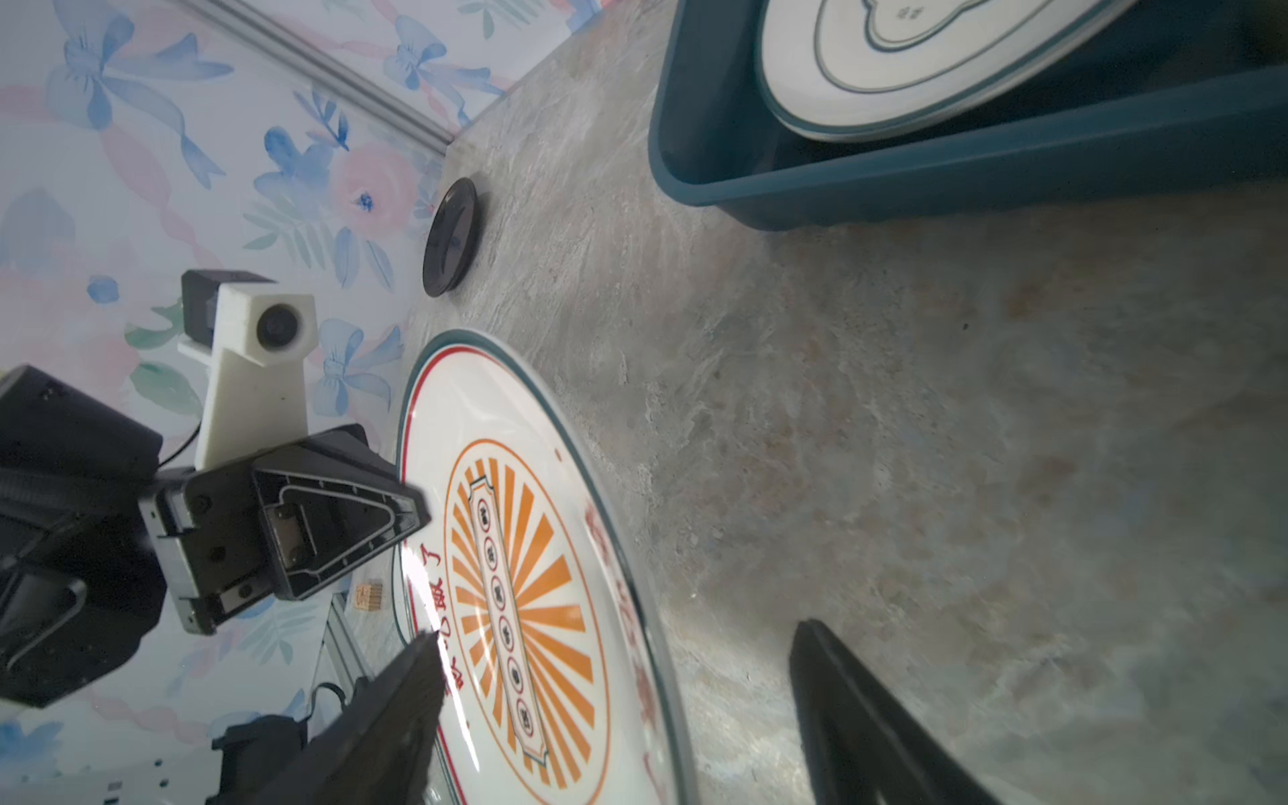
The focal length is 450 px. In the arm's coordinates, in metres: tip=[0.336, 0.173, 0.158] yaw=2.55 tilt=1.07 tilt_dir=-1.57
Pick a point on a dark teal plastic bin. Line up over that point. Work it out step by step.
Dark teal plastic bin: pixel (1138, 121)
Going straight down, the gripper lands at: (852, 616)
Gap right in the image ≈ 0.107 m
Gap up in the image ≈ 0.106 m
Image right, in the arm's axes = (cos(yaw), sin(yaw)) = (cos(2.55), sin(2.55)) = (-0.830, 0.558)
Image up, in the arm's axes = (-sin(yaw), cos(yaw)) = (-0.558, -0.830)
Move = gap right × image right + gap up × image up = 0.107 × (-0.830, 0.558) + 0.106 × (-0.558, -0.830) = (-0.148, -0.028) m
New position = tip + move = (0.336, 0.173) + (-0.148, -0.028) = (0.188, 0.145) m
Distance to move = √((-0.148)² + (-0.028)²) = 0.151 m
Lined up before moving (within 0.02 m)? 0.151 ≥ 0.02, so no
